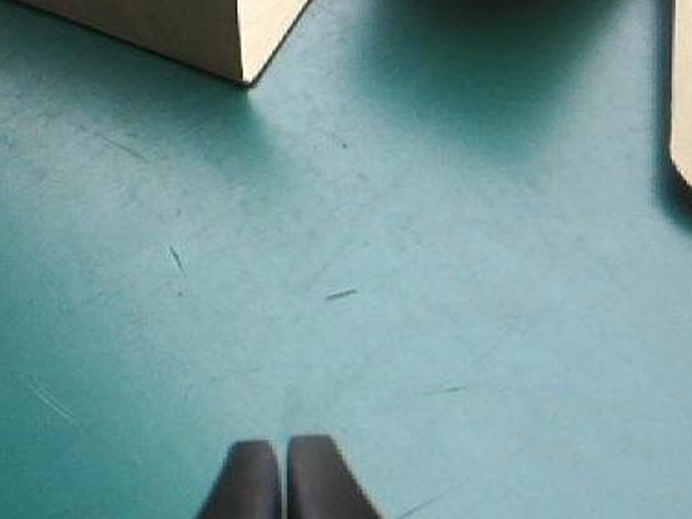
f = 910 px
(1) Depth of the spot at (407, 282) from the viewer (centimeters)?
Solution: around 26.1 centimeters
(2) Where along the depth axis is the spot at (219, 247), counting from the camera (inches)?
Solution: around 10.7 inches
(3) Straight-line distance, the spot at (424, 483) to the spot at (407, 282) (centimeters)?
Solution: around 5.7 centimeters
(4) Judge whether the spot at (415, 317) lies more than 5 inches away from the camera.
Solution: yes
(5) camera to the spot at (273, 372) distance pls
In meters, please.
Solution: around 0.251 meters
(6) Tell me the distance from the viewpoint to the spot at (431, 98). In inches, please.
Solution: around 11.4 inches
